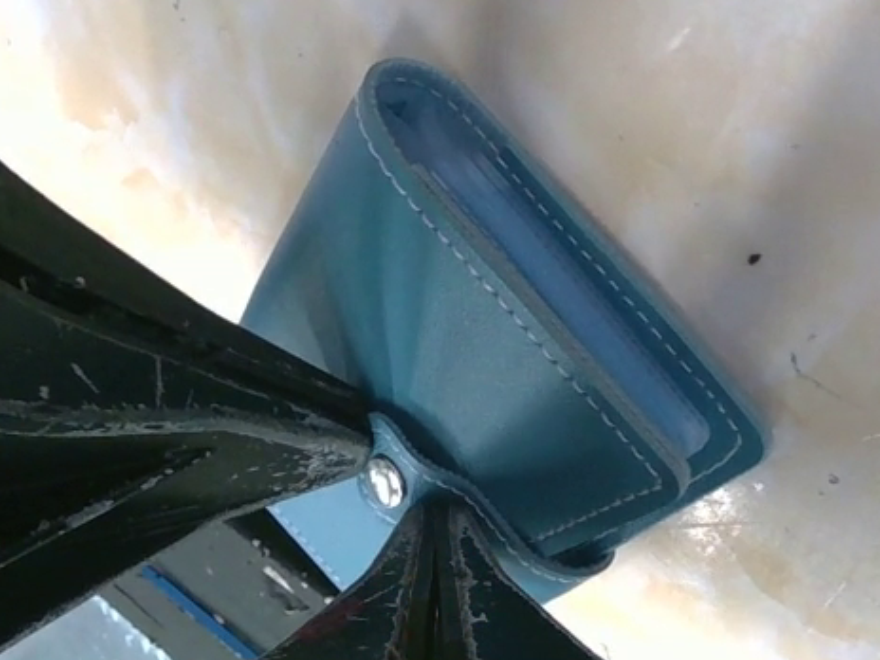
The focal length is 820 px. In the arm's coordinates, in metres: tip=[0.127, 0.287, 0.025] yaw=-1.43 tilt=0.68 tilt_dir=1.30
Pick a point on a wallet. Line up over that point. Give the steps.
Wallet: pixel (446, 287)
Going straight down, the gripper lands at: (494, 470)
Error right in the picture ≈ 0.001 m
Error up in the picture ≈ 0.046 m
Picture right, in the arm's axes = (cos(yaw), sin(yaw)) = (cos(-1.43), sin(-1.43)) = (0.140, -0.990)
Picture up, in the arm's axes = (-sin(yaw), cos(yaw)) = (0.990, 0.140)
Move = error right · picture right + error up · picture up = 0.001 · (0.140, -0.990) + 0.046 · (0.990, 0.140) = (0.046, 0.005) m
New position = tip + move = (0.127, 0.287) + (0.046, 0.005) = (0.173, 0.292) m
Distance to move = √(0.046² + 0.005²) = 0.046 m
Lined up before moving (within 0.02 m)? 0.046 ≥ 0.02, so no
